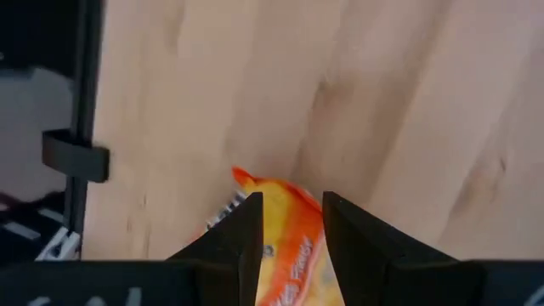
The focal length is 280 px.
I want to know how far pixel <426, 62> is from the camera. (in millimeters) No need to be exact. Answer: 136 mm.
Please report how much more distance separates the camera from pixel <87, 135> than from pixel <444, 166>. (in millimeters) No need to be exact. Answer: 51 mm.
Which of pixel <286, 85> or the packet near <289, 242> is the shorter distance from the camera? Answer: The packet near <289, 242>.
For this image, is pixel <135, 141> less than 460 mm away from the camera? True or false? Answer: True.
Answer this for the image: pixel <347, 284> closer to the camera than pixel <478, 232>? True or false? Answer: True.
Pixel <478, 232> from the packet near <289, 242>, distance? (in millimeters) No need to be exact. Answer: 106 mm.
